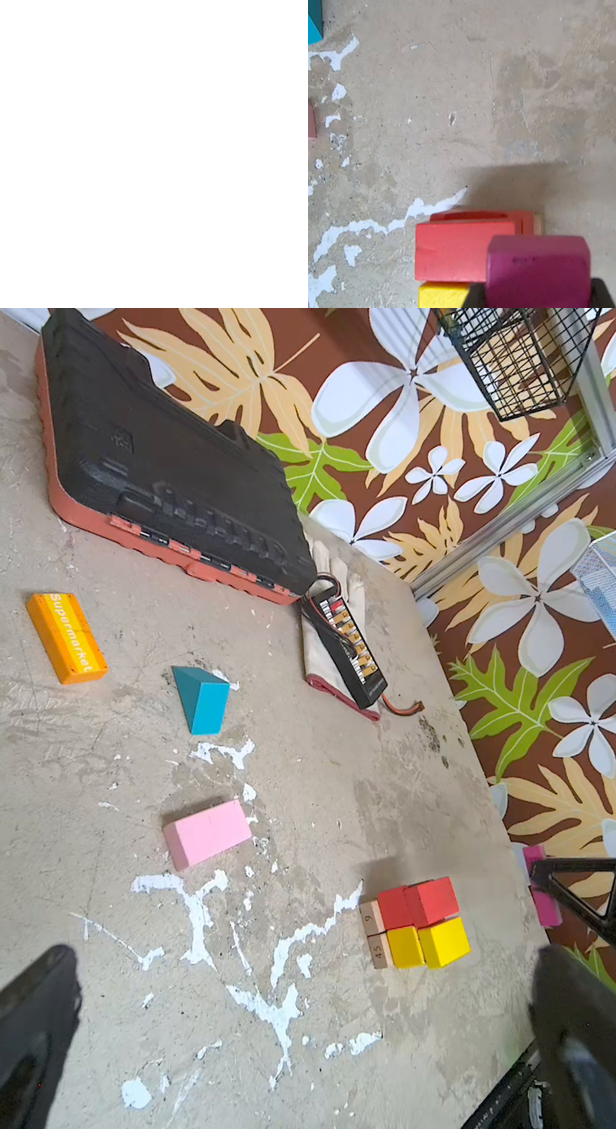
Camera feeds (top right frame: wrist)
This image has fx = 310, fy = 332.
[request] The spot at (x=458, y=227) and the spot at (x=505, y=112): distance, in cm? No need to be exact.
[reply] 9 centimetres
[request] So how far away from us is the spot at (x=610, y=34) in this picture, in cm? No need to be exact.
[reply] 21 centimetres
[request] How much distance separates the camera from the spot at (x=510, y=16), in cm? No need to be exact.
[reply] 24 centimetres
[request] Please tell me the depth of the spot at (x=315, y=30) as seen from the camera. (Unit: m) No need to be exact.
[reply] 0.31 metres
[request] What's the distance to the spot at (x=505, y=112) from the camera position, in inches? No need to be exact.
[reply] 9 inches
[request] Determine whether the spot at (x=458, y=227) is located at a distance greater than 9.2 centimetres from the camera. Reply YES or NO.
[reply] YES
